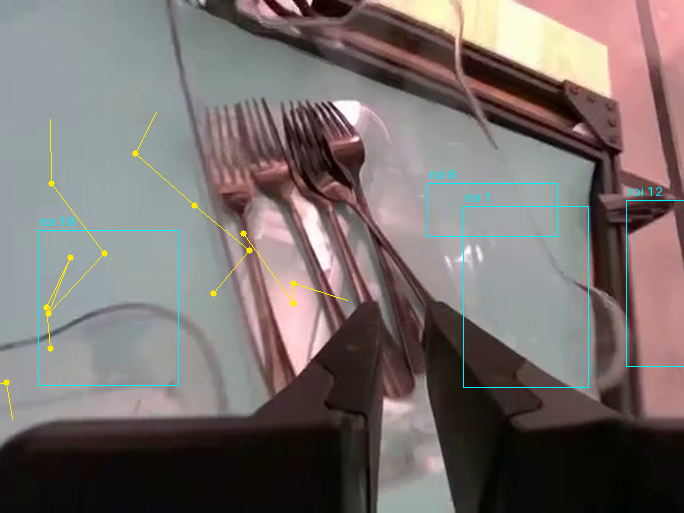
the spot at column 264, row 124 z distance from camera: 33.5 cm.
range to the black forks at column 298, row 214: 31.7 cm.
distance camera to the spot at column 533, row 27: 49.3 cm.
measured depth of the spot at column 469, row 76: 41.0 cm.
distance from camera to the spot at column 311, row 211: 31.9 cm.
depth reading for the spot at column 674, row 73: 226.8 cm.
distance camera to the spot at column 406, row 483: 26.7 cm.
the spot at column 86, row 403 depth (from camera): 24.1 cm.
